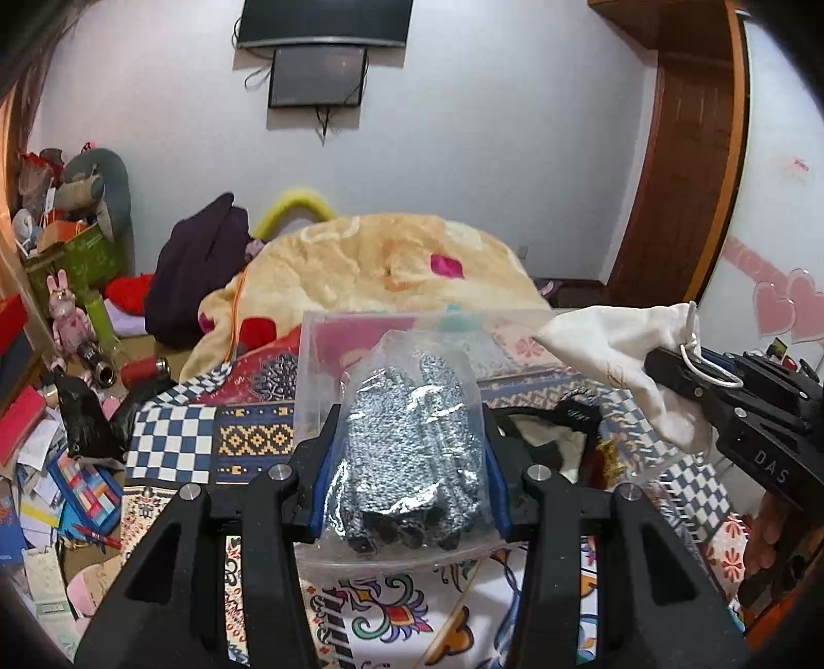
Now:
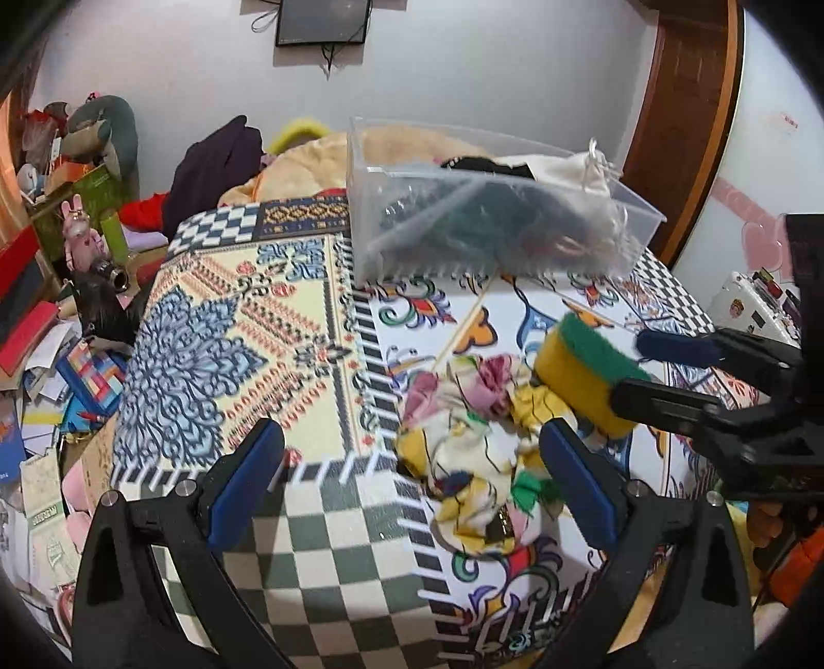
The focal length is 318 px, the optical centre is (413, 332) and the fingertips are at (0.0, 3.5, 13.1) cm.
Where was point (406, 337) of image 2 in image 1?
[380, 652]
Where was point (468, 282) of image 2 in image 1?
[452, 573]
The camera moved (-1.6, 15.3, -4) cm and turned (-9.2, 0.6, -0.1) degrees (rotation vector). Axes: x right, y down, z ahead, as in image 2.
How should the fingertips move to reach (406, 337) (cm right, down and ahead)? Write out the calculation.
In image 1: (380, 652)
Lens distortion: too large to triangulate
Depth ≈ 17.1 cm
Right of the camera = (x - centre x) · depth / focal length = (406 - 413) · 17.1 / 318 = -0.4 cm
Down from the camera = (y - centre y) · depth / focal length = (337 - 332) · 17.1 / 318 = 0.3 cm
Offset = (right, down, depth) - fingertips = (-0.4, 0.3, 17.1) - (0.0, 3.5, 13.1) = (-0.4, -3.2, 4.0) cm
Is that point where the fingertips would close? no
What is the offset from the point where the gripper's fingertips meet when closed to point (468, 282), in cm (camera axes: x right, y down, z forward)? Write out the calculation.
In image 1: (452, 573)
Lens distortion: too large to triangulate
Depth ≈ 21.1 cm
Right of the camera = (x - centre x) · depth / focal length = (468 - 413) · 21.1 / 318 = 3.6 cm
Down from the camera = (y - centre y) · depth / focal length = (282 - 332) · 21.1 / 318 = -3.3 cm
Offset = (right, down, depth) - fingertips = (3.6, -3.3, 21.1) - (0.0, 3.5, 13.1) = (3.6, -6.8, 8.0) cm
Is that point where the fingertips would close? no
